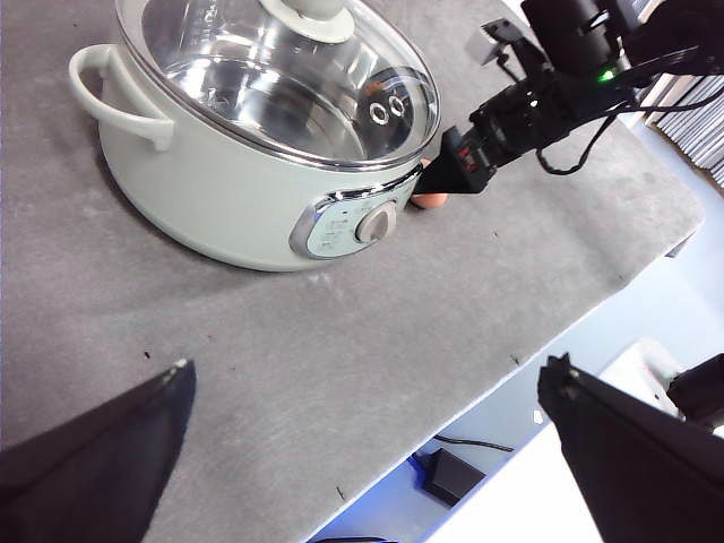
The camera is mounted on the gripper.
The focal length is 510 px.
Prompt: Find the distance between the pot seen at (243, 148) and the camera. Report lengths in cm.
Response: Estimated at 30.6 centimetres.

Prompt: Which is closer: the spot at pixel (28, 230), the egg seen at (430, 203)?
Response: The spot at pixel (28, 230) is in front.

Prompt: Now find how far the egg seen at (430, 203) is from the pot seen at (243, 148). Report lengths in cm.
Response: I get 27.4 centimetres.

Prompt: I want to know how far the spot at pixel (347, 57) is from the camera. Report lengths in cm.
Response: Maybe 46.3 centimetres.

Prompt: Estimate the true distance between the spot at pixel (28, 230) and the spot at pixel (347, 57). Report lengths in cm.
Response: I'd say 29.2 centimetres.

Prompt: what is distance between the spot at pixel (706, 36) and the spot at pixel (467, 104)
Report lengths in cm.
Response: About 40.3 centimetres.

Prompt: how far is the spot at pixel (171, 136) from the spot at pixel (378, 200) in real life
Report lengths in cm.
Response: Looks like 14.3 centimetres.

